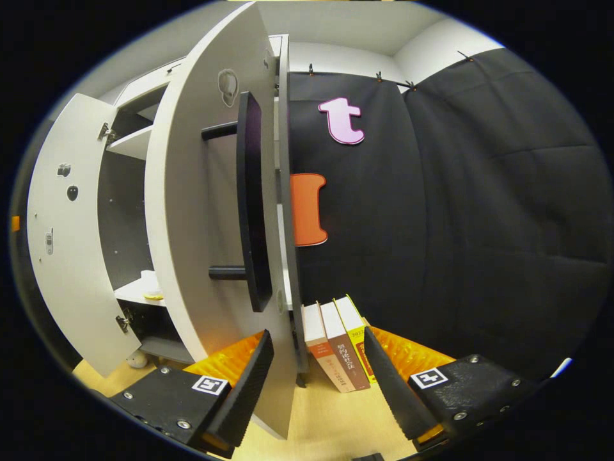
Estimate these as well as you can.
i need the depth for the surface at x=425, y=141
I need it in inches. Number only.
29.3

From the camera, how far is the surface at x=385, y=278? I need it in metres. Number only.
0.685

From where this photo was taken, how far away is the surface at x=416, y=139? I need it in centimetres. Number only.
77.7

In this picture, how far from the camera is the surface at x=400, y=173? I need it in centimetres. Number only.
70.9

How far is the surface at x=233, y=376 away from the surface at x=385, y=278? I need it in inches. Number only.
27.6

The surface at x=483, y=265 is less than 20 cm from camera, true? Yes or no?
No.

